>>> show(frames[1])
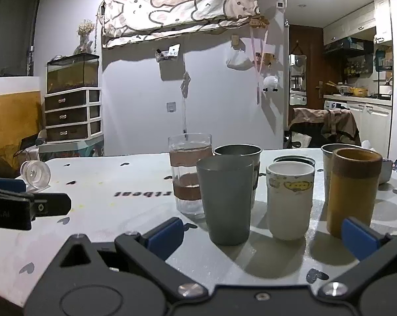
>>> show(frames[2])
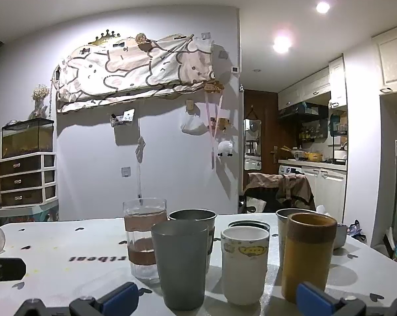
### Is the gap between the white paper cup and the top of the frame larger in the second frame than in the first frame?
yes

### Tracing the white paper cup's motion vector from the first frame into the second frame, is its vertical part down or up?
down

